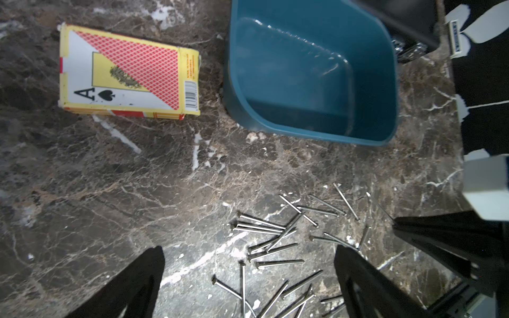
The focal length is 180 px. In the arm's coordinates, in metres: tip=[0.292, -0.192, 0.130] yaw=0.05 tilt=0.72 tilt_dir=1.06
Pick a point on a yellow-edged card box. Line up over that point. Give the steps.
Yellow-edged card box: at (128, 71)
Spot straight below the gripper: (206, 216)
Offset right in the image: about -0.078 m
Offset up in the image: about 0.128 m
Image right, in the arm's axes = (cos(yaw), sin(yaw)) = (cos(0.05), sin(0.05)) = (0.999, 0.050)
Image up, in the arm's axes = (-sin(yaw), cos(yaw)) = (-0.050, 0.999)
Move = offset right * image right + offset up * image up = -0.078 * (0.999, 0.050) + 0.128 * (-0.050, 0.999) = (-0.084, 0.124) m
New position = tip + move = (0.292, -0.192) + (-0.084, 0.124) = (0.208, -0.068) m
Distance to move = sqrt((-0.084)^2 + 0.124^2) = 0.150 m
Lined up before the move (within 0.02 m)? 0.150 >= 0.02, so no
